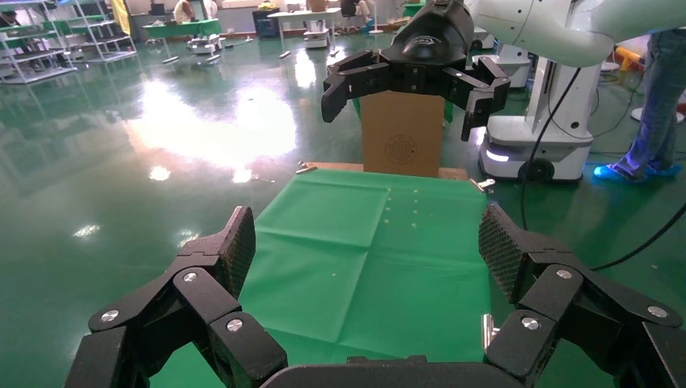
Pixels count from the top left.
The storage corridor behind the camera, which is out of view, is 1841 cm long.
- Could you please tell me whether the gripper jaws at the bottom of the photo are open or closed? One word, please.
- Open
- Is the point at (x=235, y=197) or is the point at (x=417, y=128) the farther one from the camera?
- Of the point at (x=235, y=197) and the point at (x=417, y=128), the camera is farther from the point at (x=235, y=197).
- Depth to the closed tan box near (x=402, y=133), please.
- Looking through the camera, the closed tan box near (x=402, y=133) is about 1.75m away.
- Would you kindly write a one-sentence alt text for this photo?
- A robot gripper's view of a green cloth-covered surface, with a second gripper and a cardboard box at the far end.
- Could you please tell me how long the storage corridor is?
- The storage corridor is 1841 cm long.
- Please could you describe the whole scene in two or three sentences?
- A black gripper reaches in from the bottom of the view over a creased green cloth, while another black gripper on a white robot arm hangs near a brown cardboard box at the far side. Around them is a large room with a shiny green floor reflecting bright light. Shelving, tables and people can be seen in the background.
